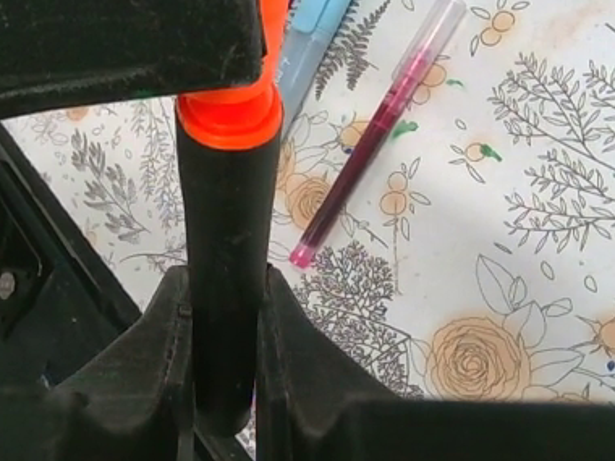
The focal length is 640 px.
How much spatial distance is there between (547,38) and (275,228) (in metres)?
0.150

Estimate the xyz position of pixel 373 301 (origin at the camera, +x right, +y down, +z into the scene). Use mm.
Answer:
(29, 32, 292)

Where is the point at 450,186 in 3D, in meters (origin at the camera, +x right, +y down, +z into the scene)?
(0.061, -0.019, 0.281)

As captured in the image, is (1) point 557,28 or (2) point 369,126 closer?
(1) point 557,28

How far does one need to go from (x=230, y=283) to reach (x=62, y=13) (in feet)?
0.180

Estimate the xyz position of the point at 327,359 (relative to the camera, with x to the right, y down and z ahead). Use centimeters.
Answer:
(0.3, 1.8, 9.3)

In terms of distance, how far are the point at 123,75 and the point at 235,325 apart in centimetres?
5.7

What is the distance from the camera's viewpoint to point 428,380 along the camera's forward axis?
27.3cm

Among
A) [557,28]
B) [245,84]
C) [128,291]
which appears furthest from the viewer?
[128,291]

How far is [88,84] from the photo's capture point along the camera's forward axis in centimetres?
7.5

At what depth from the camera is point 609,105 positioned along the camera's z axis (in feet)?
0.831

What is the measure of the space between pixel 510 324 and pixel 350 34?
0.159m

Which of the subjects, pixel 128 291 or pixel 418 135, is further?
pixel 128 291

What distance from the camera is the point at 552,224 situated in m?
0.258

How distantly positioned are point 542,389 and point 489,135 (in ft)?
0.339

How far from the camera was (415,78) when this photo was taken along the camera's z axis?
0.956 ft

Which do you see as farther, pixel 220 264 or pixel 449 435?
pixel 220 264

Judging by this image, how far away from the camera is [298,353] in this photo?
0.094 metres

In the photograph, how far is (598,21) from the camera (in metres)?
0.260

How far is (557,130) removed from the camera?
0.859ft

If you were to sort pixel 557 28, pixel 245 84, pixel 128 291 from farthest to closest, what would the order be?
pixel 128 291 > pixel 557 28 > pixel 245 84

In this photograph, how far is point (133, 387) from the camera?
0.079m
